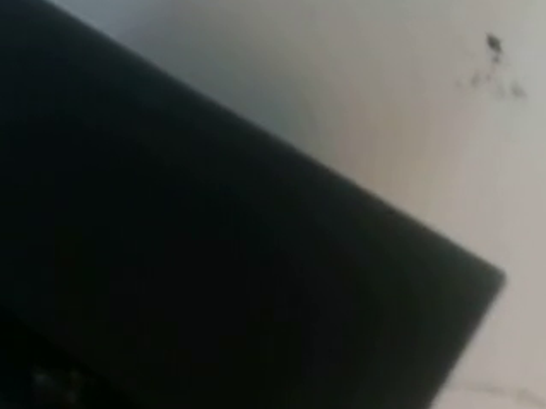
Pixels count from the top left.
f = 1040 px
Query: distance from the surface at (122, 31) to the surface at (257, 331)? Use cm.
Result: 12.4 cm.
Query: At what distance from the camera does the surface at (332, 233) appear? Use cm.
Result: 21.1 cm.
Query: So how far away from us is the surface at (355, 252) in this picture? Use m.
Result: 0.210 m.
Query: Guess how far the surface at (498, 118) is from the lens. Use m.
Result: 0.258 m.
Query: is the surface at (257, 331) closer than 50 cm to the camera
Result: Yes.
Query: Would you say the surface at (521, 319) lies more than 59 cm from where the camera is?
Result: No.
